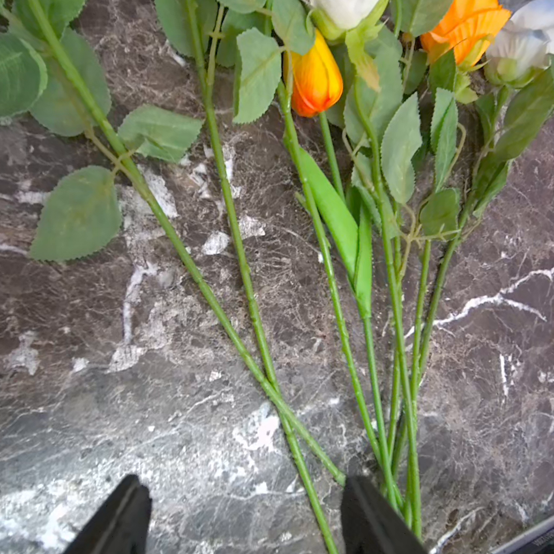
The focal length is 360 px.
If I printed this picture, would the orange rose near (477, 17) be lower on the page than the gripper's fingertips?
No.
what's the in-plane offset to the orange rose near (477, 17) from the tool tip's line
To face the orange rose near (477, 17) head-on, the hand should translate 0.162 m to the right and 0.134 m up.
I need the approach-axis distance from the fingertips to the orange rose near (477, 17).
The approach depth from the fingertips to the orange rose near (477, 17) is about 0.241 m.
